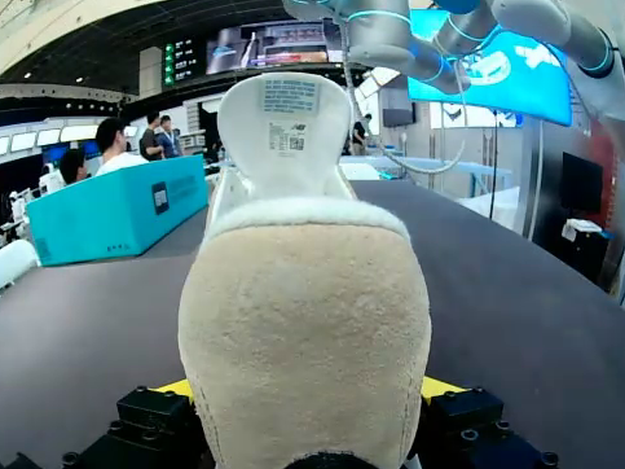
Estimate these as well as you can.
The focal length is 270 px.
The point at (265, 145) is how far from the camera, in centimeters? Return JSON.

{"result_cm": 13.8}

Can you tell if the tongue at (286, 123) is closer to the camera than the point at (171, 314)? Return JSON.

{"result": true}

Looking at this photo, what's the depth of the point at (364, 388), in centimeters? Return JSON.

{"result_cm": 5.2}

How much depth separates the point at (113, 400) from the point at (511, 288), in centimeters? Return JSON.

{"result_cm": 11.5}

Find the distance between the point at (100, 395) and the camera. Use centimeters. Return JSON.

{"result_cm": 11.9}

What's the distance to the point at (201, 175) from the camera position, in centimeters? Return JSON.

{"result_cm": 65.5}

